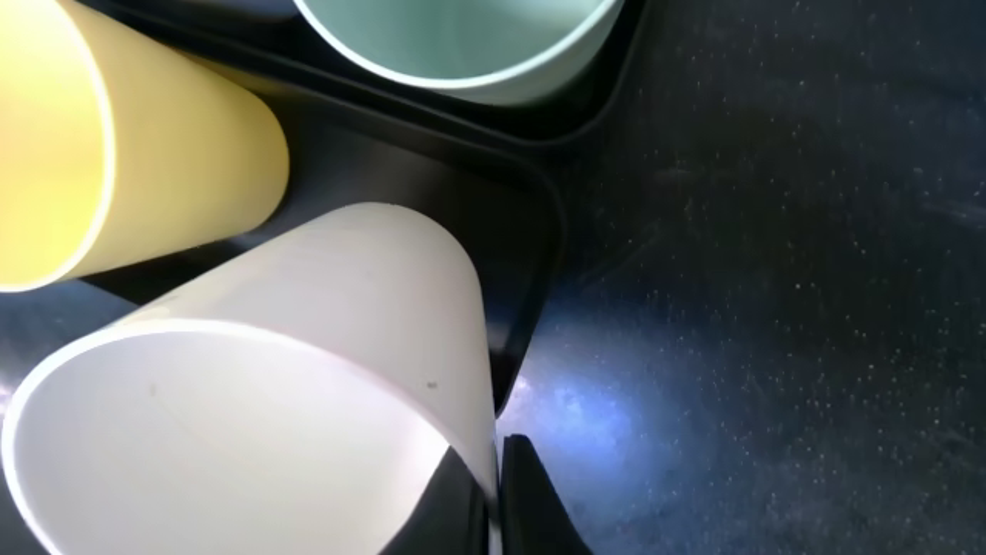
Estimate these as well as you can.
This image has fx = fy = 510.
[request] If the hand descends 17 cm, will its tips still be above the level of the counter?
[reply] no
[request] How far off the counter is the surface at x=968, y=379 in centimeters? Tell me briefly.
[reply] The surface at x=968, y=379 is 0.0 cm above the counter.
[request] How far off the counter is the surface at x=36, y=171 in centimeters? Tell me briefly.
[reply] Measured up from the counter, the surface at x=36, y=171 is at 5.3 cm.
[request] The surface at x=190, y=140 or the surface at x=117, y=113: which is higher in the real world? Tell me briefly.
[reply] Of the surface at x=190, y=140 and the surface at x=117, y=113, the surface at x=117, y=113 is higher.
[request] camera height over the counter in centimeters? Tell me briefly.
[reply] The camera is 17.2 cm above the counter.
